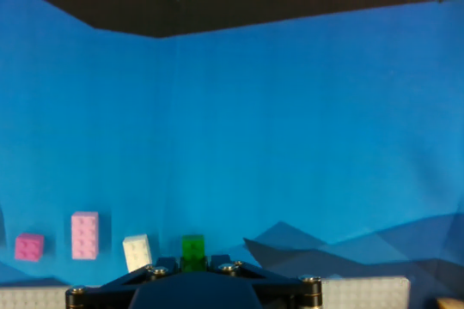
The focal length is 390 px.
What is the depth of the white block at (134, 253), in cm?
28.1
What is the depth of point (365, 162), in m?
0.277
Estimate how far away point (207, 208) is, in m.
0.282
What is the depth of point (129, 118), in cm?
26.9
